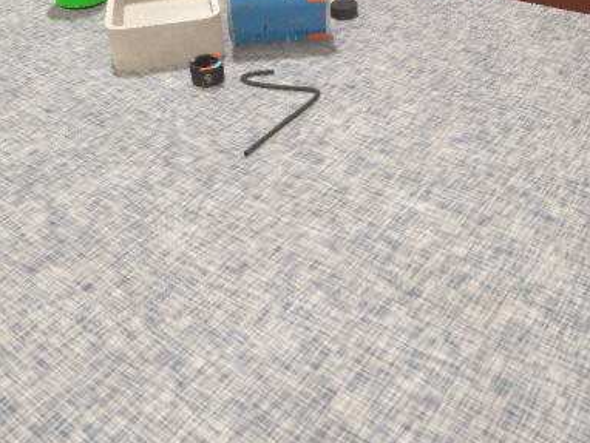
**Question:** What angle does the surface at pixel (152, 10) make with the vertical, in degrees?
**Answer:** about 90 degrees

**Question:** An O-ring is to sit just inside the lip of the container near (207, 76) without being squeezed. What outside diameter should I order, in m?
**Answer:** about 0.026 meters

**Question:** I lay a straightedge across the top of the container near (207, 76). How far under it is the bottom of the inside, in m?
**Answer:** about 0.019 meters

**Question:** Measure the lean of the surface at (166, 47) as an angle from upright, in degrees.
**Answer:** about 0 degrees

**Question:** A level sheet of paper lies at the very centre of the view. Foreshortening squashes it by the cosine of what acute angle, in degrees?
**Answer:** about 49 degrees

